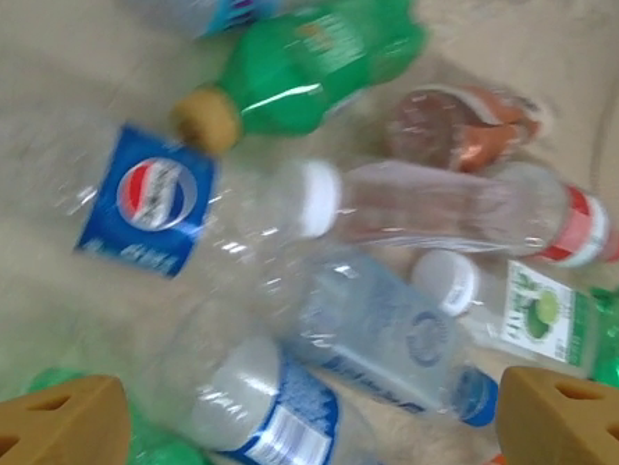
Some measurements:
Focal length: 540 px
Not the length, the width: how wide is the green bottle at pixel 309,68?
2.1 inches
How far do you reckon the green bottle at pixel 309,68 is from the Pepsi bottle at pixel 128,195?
4.2 inches
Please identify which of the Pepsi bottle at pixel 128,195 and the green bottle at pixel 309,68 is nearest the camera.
the Pepsi bottle
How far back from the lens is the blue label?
8.9 inches
